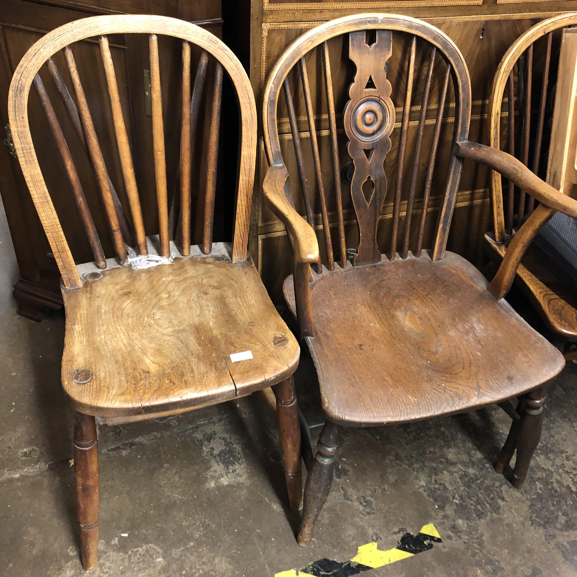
The pierced splat seen at (369, 134) measures 8 cm across.
Taking its longest dimension, the pierced splat seen at (369, 134) measures about 42 cm.
